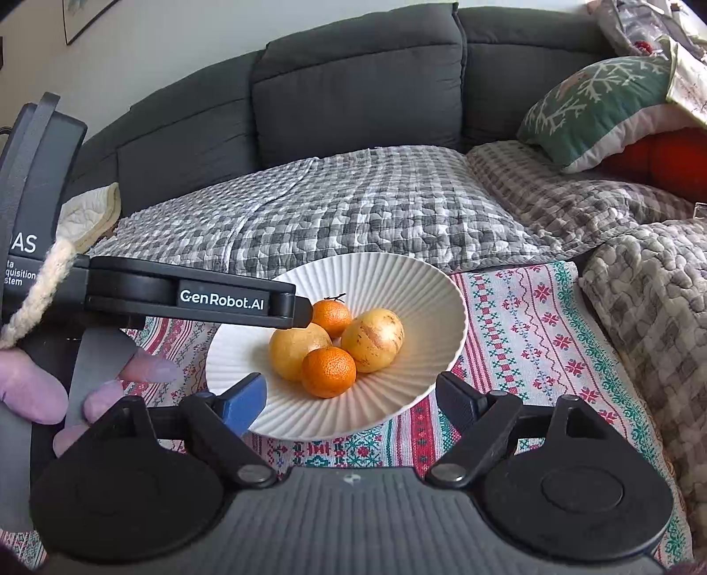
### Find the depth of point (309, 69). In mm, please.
708 mm

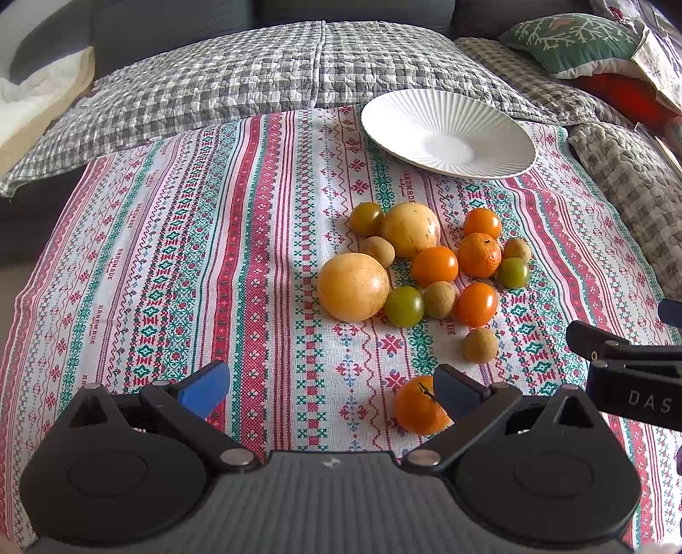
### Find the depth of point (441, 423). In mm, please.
171 mm

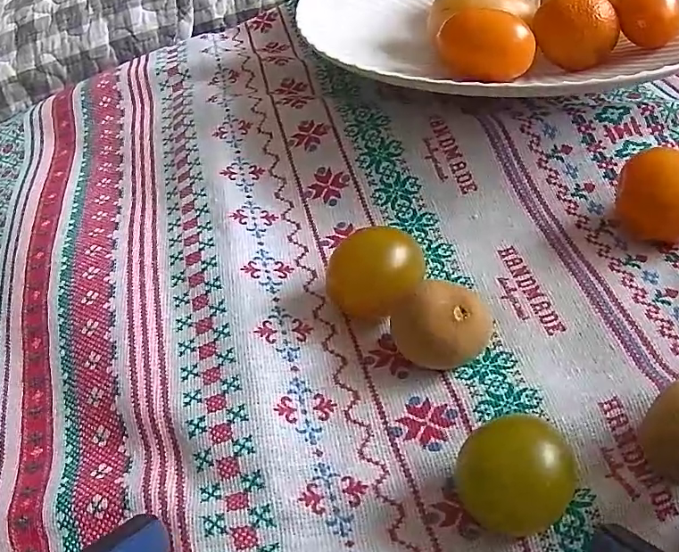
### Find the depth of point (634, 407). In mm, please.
170 mm

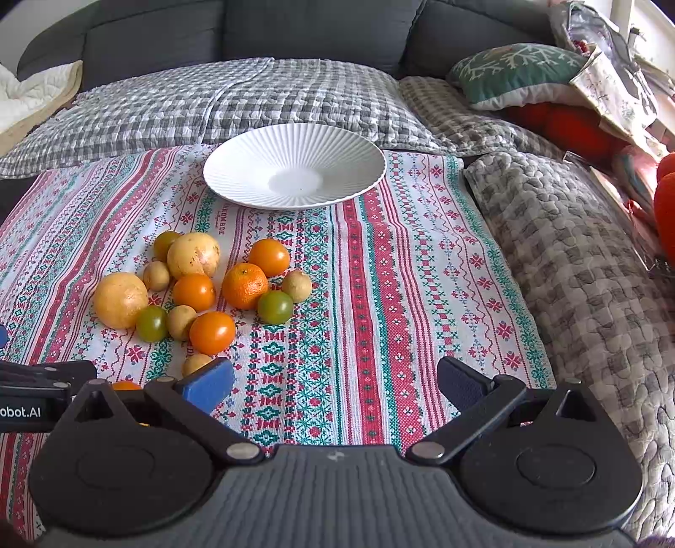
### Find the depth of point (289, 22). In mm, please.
651 mm

